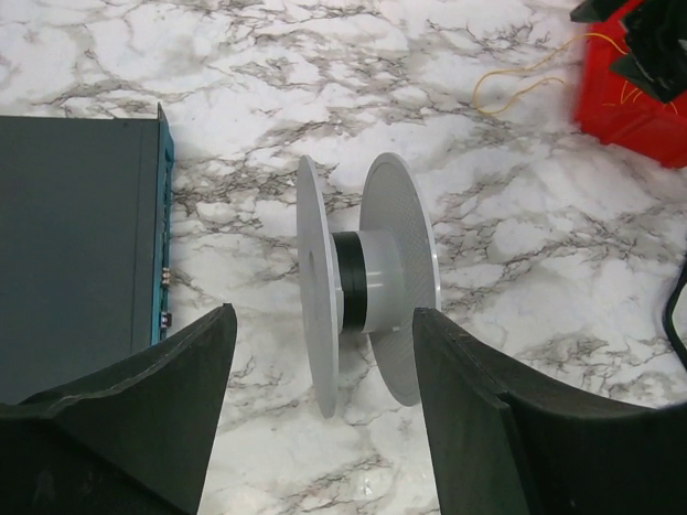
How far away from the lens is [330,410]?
28.8 centimetres

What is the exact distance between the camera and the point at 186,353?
0.10 meters

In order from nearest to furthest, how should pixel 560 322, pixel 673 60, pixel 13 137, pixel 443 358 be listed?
pixel 443 358 → pixel 673 60 → pixel 13 137 → pixel 560 322

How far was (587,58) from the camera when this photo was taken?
1.774ft

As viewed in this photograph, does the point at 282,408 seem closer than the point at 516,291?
Yes

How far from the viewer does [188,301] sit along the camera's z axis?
1.375ft

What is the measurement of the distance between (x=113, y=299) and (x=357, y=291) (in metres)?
0.22

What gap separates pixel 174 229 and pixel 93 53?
0.22 metres

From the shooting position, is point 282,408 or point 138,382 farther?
point 282,408

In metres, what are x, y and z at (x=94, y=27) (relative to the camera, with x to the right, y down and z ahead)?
(-0.274, -0.254, 0.476)

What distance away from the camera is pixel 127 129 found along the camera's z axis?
0.41m

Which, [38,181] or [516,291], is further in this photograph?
[516,291]

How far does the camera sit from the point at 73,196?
0.38m

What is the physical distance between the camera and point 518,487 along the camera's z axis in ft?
0.21

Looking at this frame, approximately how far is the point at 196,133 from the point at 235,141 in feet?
0.14

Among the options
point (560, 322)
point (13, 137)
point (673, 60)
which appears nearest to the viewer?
point (673, 60)

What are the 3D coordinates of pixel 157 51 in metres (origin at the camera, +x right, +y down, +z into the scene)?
(-0.207, -0.229, 0.481)

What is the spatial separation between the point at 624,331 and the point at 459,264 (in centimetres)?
21.0

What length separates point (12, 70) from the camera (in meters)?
0.45

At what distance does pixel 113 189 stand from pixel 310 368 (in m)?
0.24

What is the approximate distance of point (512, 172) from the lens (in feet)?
1.69

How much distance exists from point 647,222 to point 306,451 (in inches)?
19.24

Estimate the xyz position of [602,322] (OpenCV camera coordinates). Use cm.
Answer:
(29.6, 7.4, 48.5)
